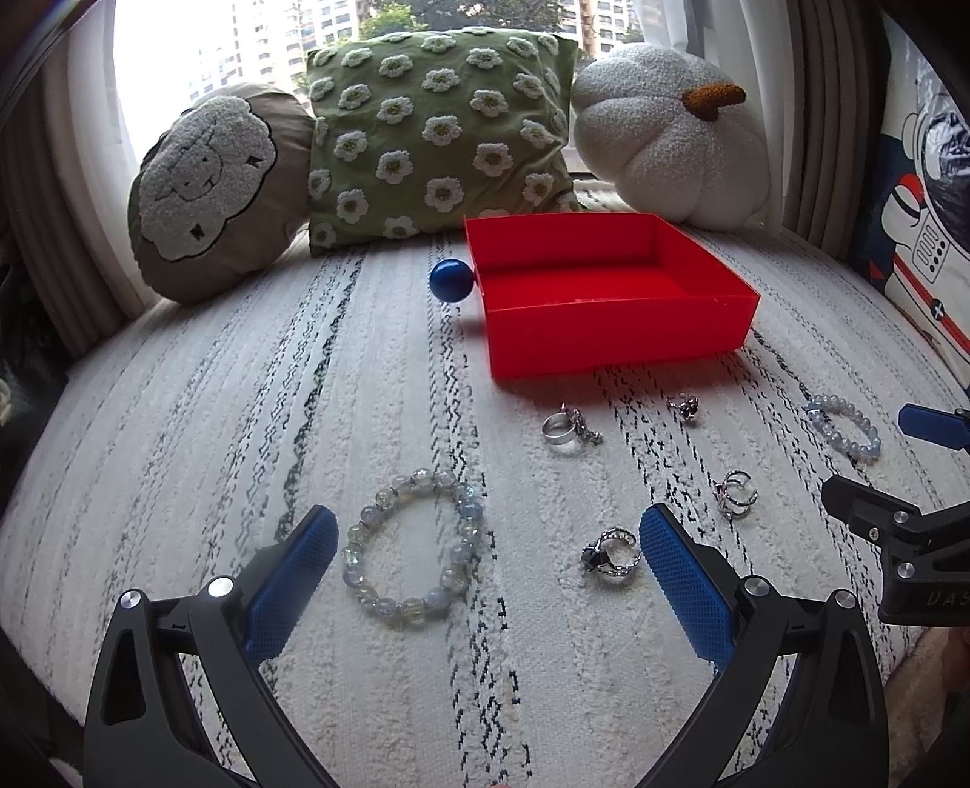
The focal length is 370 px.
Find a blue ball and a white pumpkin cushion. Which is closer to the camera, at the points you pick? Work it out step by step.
Blue ball: at (449, 280), depth ≈ 26.1 cm
White pumpkin cushion: at (665, 126), depth ≈ 35.0 cm
Comparison: 26.1 < 35.0
Closer: blue ball
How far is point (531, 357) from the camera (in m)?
0.223
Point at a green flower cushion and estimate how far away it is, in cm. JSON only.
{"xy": [436, 130], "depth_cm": 35.4}
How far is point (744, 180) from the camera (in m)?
0.358
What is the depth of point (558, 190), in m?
0.417
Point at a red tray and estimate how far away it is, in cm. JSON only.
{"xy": [577, 291], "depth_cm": 30.8}
